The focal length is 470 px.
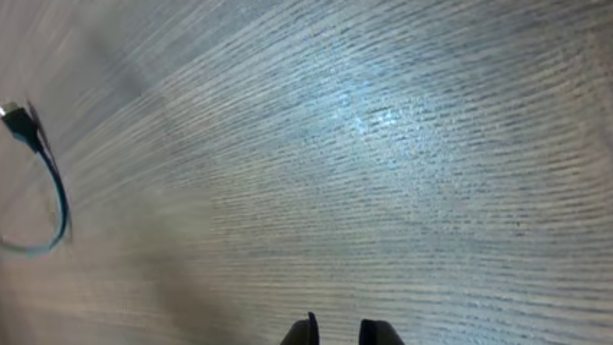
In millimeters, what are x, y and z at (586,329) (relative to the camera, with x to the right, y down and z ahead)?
(78, 44, 124)

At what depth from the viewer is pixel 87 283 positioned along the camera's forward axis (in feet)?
1.476

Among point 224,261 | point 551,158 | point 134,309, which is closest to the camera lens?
point 551,158

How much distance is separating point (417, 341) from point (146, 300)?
0.245 meters

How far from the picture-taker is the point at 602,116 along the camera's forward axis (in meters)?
0.108

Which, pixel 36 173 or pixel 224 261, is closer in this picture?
pixel 224 261

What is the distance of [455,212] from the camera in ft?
0.475

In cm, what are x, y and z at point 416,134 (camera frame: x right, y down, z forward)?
(3.6, -1.2, 14.8)

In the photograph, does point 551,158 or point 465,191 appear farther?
point 465,191

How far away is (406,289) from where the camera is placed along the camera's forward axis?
16.9cm

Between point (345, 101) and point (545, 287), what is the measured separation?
8.8 cm

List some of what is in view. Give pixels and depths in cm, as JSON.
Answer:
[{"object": "small plug", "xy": [25, 121], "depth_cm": 44.5}]

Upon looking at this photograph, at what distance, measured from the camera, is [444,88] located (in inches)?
5.37

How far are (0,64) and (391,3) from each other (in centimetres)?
45.2

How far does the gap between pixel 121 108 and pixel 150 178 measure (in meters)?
0.047

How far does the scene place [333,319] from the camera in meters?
0.203

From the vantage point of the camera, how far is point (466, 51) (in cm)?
12.8

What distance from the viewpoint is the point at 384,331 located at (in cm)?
8.4
